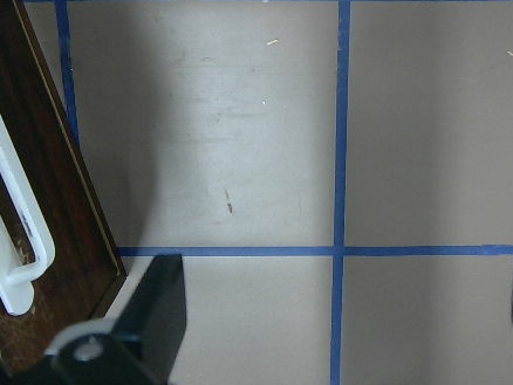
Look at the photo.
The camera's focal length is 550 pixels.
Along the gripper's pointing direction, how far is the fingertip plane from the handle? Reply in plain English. 16.1 cm or so.
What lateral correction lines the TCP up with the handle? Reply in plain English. Roughly 19.9 cm to the left.
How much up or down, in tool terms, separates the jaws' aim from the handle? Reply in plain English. Shift 8.9 cm down to line up.
